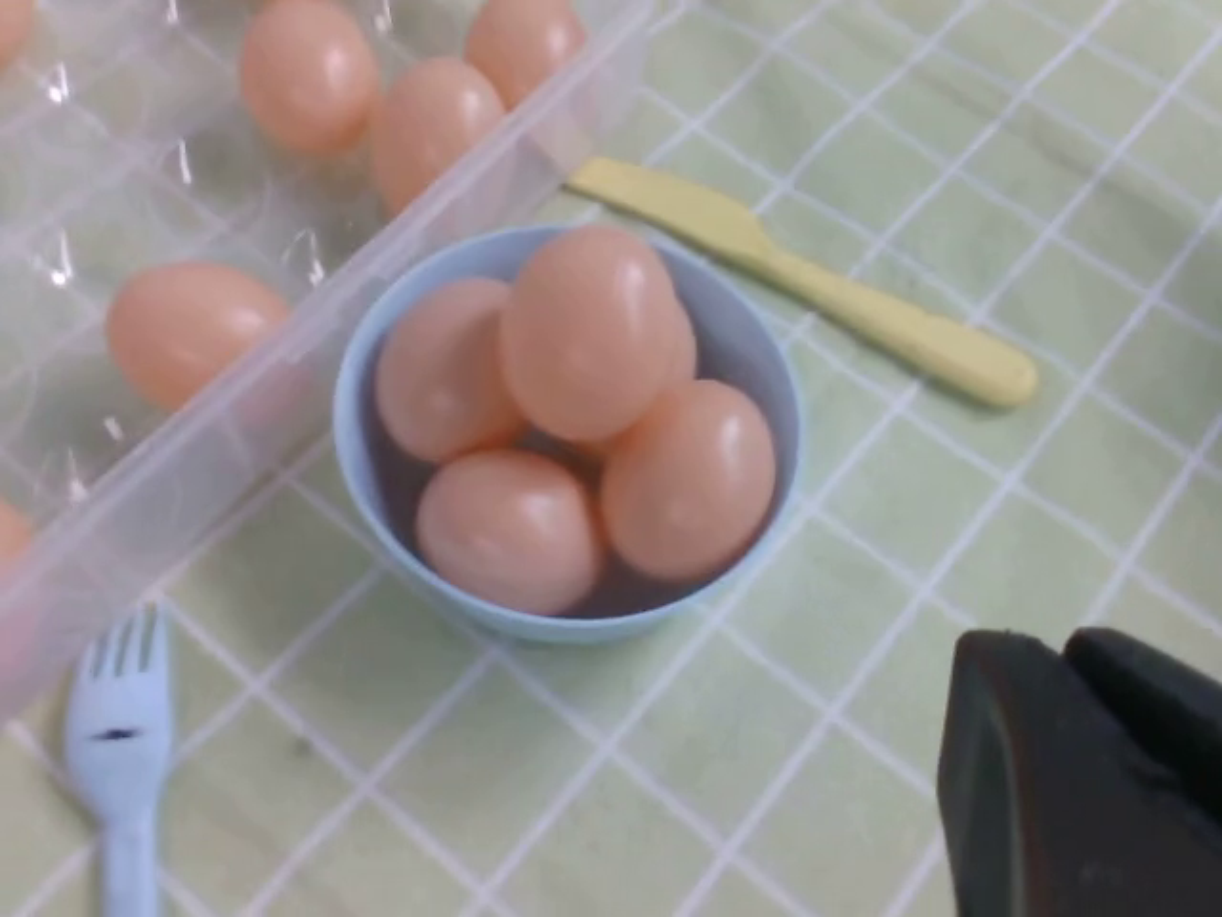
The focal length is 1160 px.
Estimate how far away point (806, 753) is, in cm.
31.0
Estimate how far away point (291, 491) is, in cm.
33.9
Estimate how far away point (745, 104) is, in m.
0.420
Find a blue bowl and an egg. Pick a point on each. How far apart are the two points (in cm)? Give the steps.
Blue bowl: pixel (739, 354), depth ≈ 31.6 cm
Egg: pixel (690, 478), depth ≈ 28.0 cm
Difference in the image plane ≈ 3.7 cm
Depth difference = 31.6 − 28.0 = 3.6 cm
Distance = √(difference in the image plane² + depth difference²) = √(3.7² + 3.6²) = 5.2 cm
